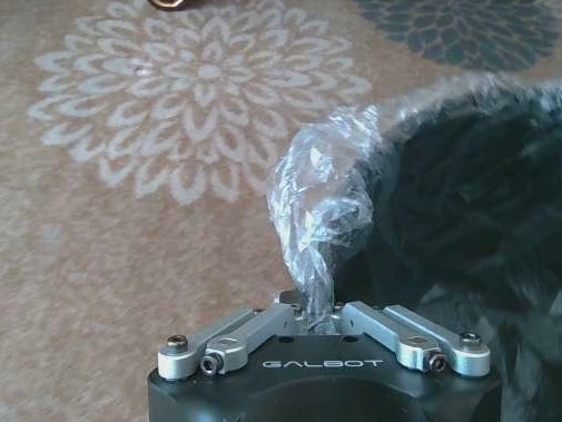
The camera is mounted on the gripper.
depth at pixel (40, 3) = 66.2 cm
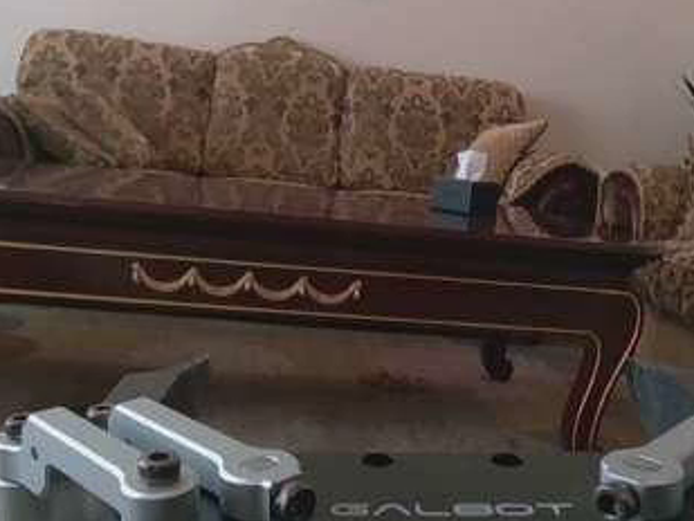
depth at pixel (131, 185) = 198.5 cm
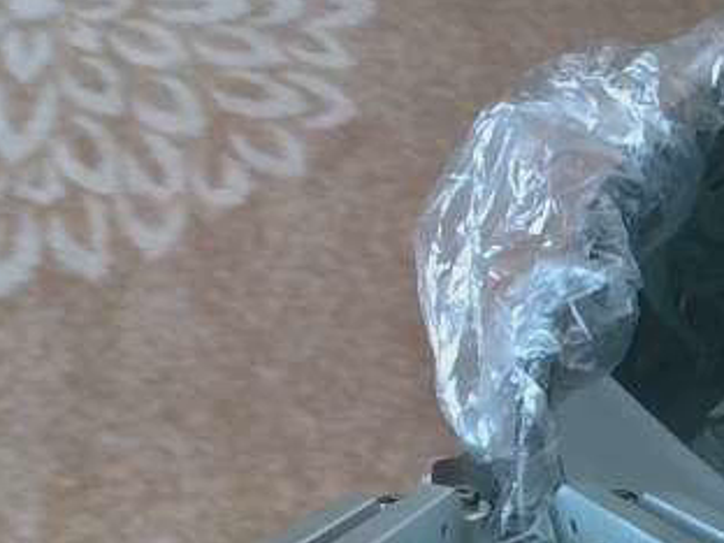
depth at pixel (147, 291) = 53.5 cm
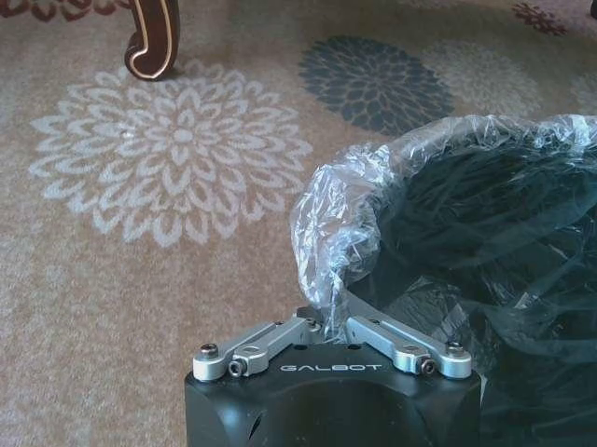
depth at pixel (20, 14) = 73.0 cm
